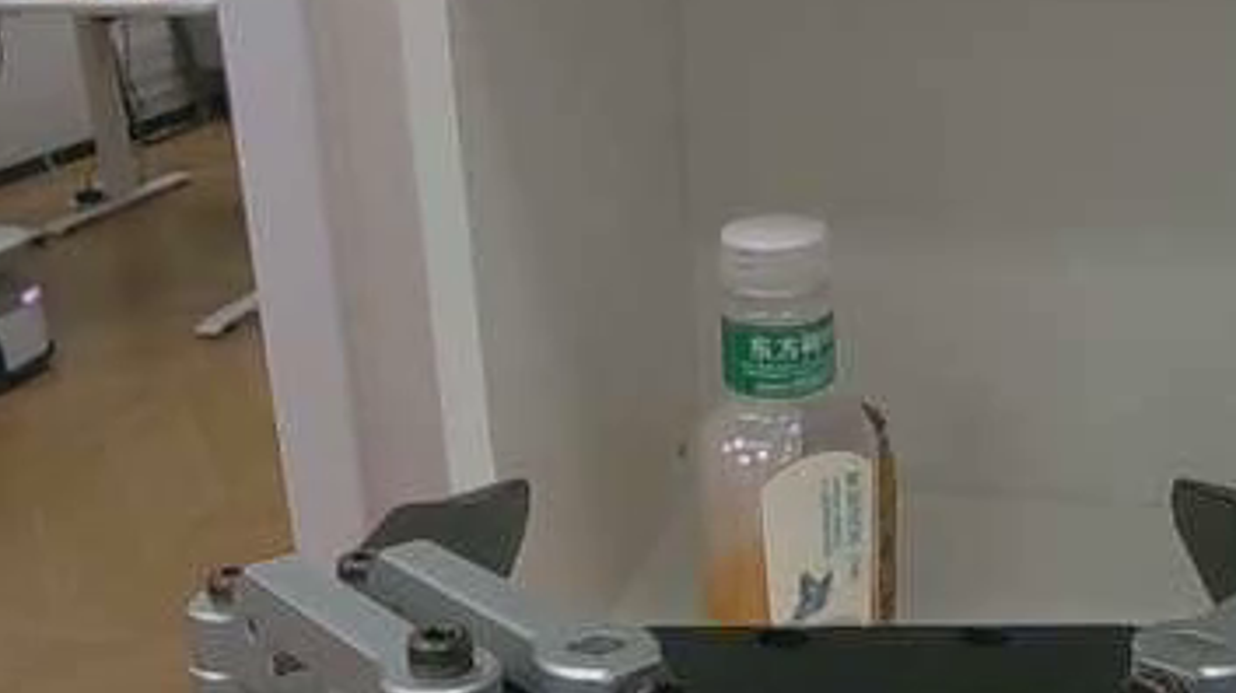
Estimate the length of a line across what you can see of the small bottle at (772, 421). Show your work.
Real size ≈ 6.5 cm
Edge pixels: (705, 421), (880, 421)
Size in pixels = 880 - 705 = 175 px
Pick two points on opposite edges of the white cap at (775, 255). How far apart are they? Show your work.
Real size ≈ 3.6 cm
Edge pixels: (723, 255), (828, 255)
Size in pixels = 828 - 723 = 105 px
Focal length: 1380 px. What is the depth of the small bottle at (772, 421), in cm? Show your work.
Distance = focal length · real size / size in pixels = 1380 · 6.5 / 175 = 51.3 cm
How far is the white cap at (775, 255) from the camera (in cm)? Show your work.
Distance = focal length · real size / size in pixels = 1380 · 3.6 / 105 = 47.3 cm
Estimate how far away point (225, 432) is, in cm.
256.3
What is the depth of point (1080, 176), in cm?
65.5
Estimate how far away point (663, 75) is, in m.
0.662
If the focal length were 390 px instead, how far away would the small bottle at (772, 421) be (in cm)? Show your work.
Distance = focal length · real size / size in pixels = 390 · 6.5 / 175 = 14.5 cm
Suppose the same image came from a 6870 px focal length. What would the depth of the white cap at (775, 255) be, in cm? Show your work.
Distance = focal length · real size / size in pixels = 6870 · 3.6 / 105 = 235.5 cm
